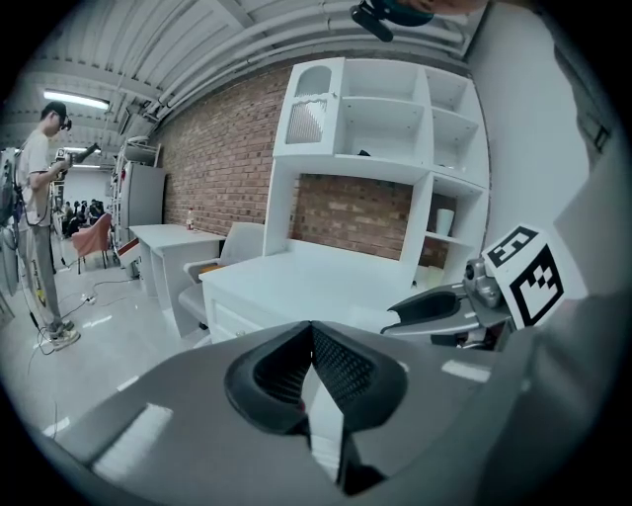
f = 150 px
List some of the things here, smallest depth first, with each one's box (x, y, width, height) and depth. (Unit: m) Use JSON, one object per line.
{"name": "white cup", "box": [436, 209, 18, 27], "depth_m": 0.533}
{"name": "white side desk", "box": [199, 240, 219, 103], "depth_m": 0.540}
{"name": "white office chair", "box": [179, 222, 86, 104], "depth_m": 1.080}

